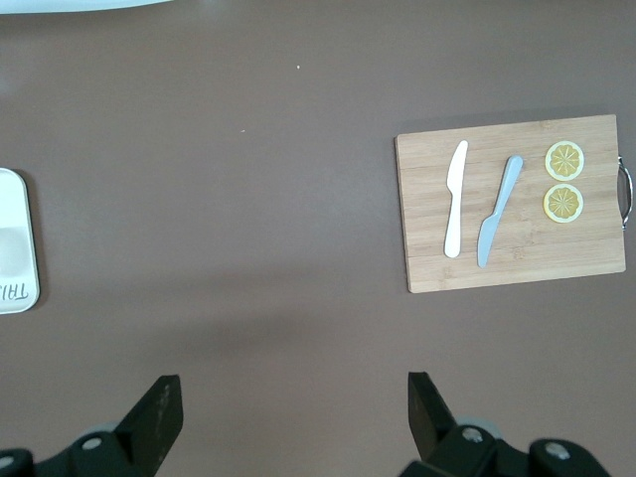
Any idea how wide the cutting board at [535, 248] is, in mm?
I'd estimate 322 millimeters.
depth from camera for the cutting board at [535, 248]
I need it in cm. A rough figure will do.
About 57 centimeters from the camera.
